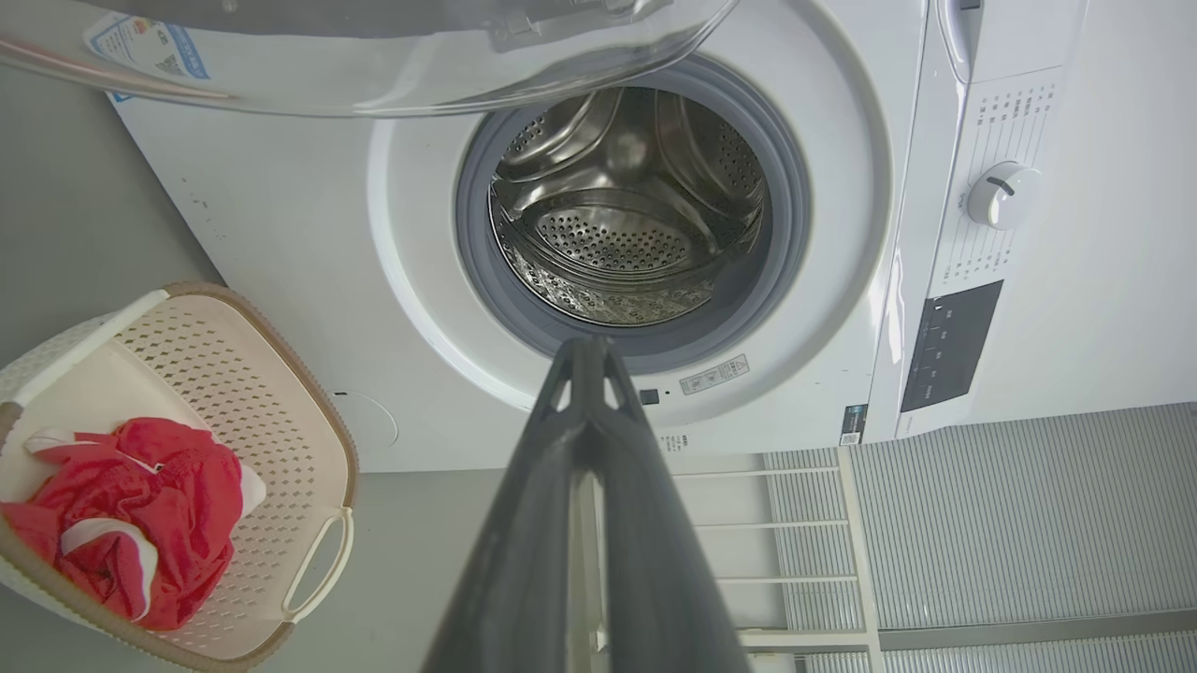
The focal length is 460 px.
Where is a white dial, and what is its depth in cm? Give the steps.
Position in the image: (1003, 194)
Endpoints: (992, 227), (1016, 162)
Size in the image = √((1016 - 992)² + (227 - 162)²) = 69 px
Actual size ≈ 5.6 cm
Distance from the camera = focal length × actual size / size in the image = 460 × 5.6 / 69 = 37.3 cm
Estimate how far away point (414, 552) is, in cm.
82.9
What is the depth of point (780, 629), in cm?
220.3
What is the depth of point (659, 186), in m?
0.803
